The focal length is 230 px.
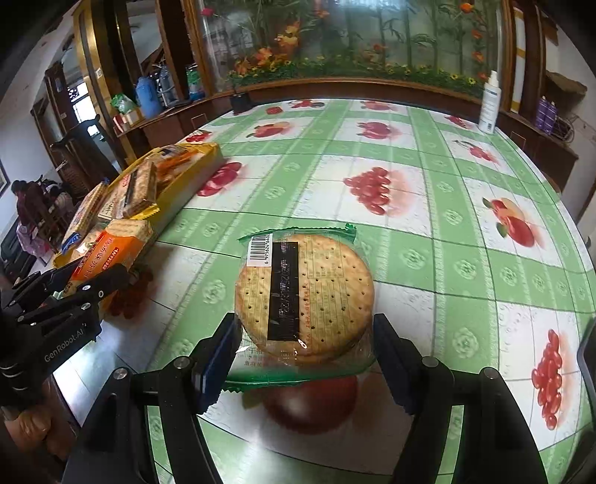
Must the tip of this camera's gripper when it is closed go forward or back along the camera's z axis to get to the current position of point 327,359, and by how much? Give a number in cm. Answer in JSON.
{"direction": "back", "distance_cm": 3.3}

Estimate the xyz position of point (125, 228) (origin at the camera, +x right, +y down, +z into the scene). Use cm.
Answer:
(-16.6, -2.6, 16.5)

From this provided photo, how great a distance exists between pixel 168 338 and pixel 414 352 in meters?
0.174

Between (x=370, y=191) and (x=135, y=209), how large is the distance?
0.258 m

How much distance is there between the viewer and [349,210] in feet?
0.719

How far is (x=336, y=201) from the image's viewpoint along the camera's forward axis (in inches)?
9.05

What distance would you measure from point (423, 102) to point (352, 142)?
99.2cm

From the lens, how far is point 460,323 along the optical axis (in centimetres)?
13.4

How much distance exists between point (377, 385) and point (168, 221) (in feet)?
0.905

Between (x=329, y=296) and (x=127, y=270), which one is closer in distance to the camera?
(x=329, y=296)

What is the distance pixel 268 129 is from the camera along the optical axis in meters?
0.409

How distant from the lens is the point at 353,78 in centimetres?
90.7

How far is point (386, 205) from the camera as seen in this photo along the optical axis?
21.9cm

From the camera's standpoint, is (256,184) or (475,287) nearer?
(475,287)

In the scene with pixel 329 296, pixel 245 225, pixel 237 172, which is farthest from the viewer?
pixel 237 172

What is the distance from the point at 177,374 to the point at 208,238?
178mm

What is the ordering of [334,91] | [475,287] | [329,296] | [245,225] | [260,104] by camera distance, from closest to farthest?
1. [329,296]
2. [475,287]
3. [245,225]
4. [260,104]
5. [334,91]

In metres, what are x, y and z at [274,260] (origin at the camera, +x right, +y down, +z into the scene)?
(-0.016, 0.003, 0.126)

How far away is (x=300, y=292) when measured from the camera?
0.114m

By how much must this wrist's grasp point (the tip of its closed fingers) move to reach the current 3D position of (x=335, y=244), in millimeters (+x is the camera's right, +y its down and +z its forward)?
(17, -43, 3)

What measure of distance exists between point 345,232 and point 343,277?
3.7cm

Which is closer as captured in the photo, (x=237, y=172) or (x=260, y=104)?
(x=237, y=172)

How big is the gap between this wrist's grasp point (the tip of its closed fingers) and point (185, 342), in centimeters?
10.0

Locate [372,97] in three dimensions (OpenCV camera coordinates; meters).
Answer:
(0.359, -0.827, 0.948)

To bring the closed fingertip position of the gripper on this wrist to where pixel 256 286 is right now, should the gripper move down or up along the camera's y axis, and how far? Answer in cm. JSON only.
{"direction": "up", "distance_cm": 2.1}

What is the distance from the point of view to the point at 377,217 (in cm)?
20.9

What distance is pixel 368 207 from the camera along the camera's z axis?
0.219m
